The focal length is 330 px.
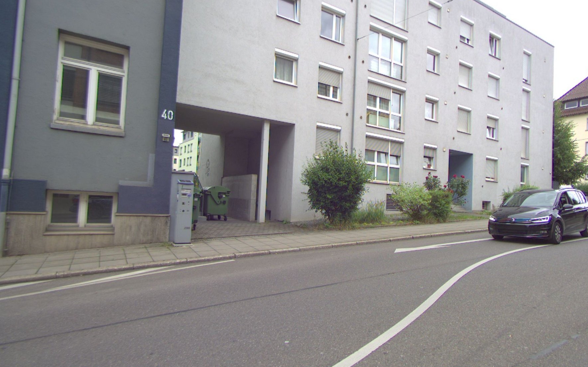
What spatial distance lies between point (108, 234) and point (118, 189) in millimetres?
1148

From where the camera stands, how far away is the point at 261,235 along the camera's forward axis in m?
10.2

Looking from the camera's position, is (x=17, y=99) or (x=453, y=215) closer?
(x=17, y=99)

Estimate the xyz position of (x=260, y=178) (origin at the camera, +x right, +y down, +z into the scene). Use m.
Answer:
(-1.41, -0.20, 13.84)

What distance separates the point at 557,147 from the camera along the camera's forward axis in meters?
27.1

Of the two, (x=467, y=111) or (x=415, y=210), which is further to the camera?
(x=467, y=111)

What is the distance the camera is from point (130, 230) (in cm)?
870

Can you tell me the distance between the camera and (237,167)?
18680 millimetres

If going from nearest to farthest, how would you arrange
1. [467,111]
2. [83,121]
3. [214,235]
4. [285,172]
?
1. [83,121]
2. [214,235]
3. [285,172]
4. [467,111]

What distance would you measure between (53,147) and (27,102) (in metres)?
1.12

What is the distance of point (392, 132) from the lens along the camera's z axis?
1752 centimetres

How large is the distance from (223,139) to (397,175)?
386 inches

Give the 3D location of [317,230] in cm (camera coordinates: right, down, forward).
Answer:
(80, 156, 1127)

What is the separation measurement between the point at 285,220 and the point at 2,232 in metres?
9.18

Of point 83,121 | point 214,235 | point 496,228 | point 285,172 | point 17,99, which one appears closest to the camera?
point 17,99

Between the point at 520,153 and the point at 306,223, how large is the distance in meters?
20.7

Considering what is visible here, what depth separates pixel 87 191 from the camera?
28.3ft

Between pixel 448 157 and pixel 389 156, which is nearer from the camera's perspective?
pixel 389 156

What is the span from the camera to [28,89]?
7.77 meters

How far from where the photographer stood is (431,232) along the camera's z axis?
38.7 feet

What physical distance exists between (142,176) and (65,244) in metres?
2.37

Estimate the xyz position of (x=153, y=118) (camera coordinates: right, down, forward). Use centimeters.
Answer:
(-390, -173, 914)

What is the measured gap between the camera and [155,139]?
9073mm
